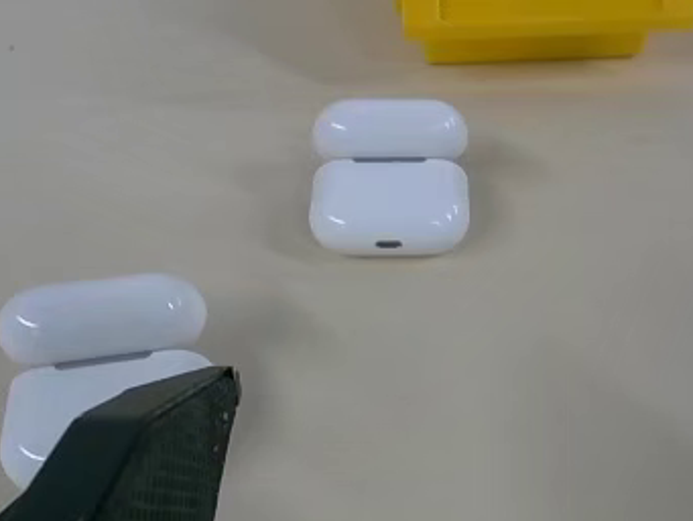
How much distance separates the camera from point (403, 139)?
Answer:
25.4cm
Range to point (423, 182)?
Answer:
24.9cm
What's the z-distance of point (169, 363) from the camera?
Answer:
20.0cm
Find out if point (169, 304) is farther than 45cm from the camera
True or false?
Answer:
false
